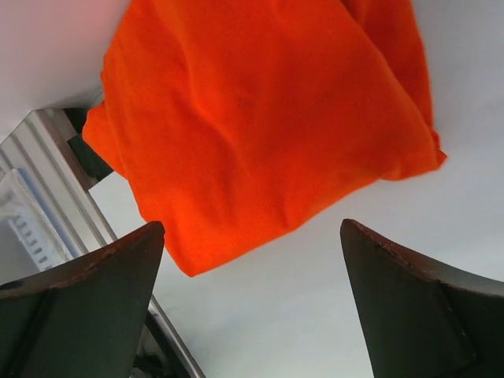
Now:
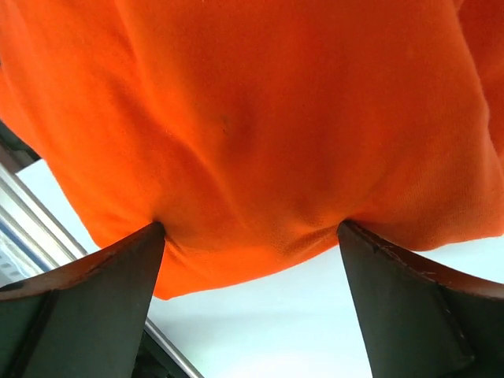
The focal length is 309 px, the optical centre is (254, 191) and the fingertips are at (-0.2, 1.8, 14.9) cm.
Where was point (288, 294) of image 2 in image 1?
[293, 278]
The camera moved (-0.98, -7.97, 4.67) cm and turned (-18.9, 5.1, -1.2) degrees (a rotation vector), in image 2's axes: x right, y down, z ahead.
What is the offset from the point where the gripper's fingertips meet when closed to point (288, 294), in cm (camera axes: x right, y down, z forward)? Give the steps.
In image 1: (293, 278)
Lens distortion: small
With the camera's turn undone = (293, 278) rotated by (18.9, -5.1, 1.2) degrees = (263, 174)
Shift in y = 174 − 294 = -120 px
Pixels from centre = 174 − 191 = -17 px
Depth = (focal length × move down − pixels from centre × move ahead) / shift = (309 × (-7.97) − (-17) × 4.67) / (-120) = (-2462.73 − (-79.39)) / (-120) = -2383.34 / (-120) = 19.9 cm
Right of the camera = (x − centre x) × depth / focal length = (288 − 254) × 19.9 / 309 = 2.2 cm
Down from the camera = (y − centre y) × depth / focal length = (294 − 191) × 19.9 / 309 = 6.6 cm
From the fingertips = (right, down, depth) − fingertips = (2.2, 6.6, 19.9) − (-0.2, 1.8, 14.9) = (2.4, 4.8, 5.0) cm
Would the fingertips close on that exact spot? no
